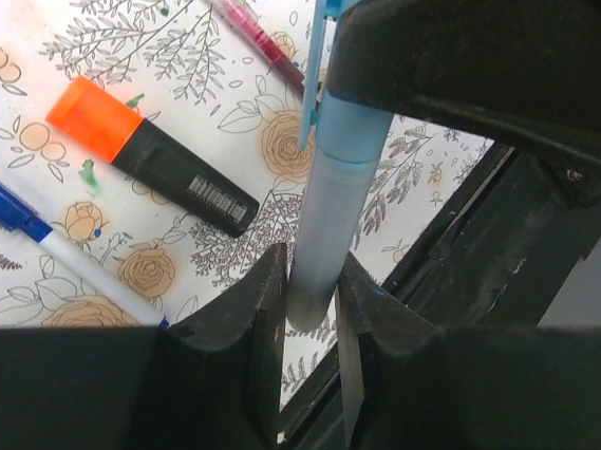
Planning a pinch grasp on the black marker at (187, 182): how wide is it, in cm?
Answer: 2.6 cm
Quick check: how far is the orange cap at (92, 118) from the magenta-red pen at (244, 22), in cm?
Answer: 9.3 cm
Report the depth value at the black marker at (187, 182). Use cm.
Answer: 20.4 cm
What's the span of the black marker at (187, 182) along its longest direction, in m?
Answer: 0.104 m
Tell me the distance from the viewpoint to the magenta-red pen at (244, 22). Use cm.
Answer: 22.1 cm
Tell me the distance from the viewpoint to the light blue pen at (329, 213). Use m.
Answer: 0.093 m
